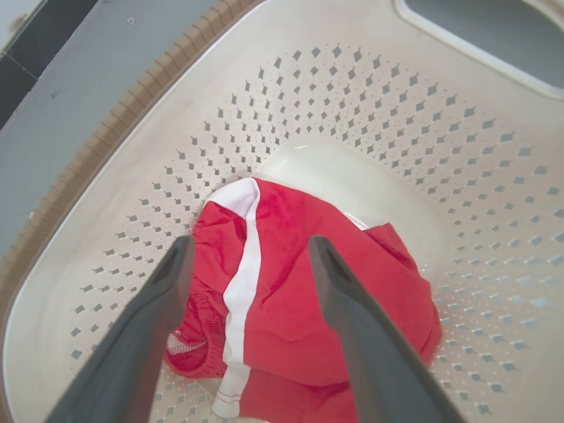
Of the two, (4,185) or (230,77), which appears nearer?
(230,77)

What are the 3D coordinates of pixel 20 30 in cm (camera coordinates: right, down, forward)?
(-27.9, -19.5, 26.5)

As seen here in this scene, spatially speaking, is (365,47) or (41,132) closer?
(365,47)

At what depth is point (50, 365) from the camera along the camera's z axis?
0.132 meters

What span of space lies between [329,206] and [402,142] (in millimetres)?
73

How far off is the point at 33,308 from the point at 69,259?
0.027 m

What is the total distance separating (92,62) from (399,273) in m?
0.393

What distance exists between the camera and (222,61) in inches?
5.83

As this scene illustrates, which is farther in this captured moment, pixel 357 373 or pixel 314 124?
pixel 314 124

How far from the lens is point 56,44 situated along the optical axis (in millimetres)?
305

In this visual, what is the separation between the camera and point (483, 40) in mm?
137

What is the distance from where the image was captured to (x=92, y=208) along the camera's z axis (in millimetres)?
133

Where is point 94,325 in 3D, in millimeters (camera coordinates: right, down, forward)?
(-113, 69, 164)

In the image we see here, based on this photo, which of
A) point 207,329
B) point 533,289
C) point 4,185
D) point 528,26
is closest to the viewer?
point 528,26

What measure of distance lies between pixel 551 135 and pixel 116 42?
0.411 m

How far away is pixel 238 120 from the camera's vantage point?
0.638 ft

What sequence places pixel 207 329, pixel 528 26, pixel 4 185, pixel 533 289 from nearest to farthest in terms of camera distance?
1. pixel 528 26
2. pixel 533 289
3. pixel 207 329
4. pixel 4 185

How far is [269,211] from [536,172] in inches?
6.72

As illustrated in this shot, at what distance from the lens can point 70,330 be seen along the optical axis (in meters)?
0.146

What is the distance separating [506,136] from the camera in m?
0.165

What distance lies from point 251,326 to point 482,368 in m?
0.140

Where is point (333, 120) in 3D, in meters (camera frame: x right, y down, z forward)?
(0.042, -0.074, 0.237)

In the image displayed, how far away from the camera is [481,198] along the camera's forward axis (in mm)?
204
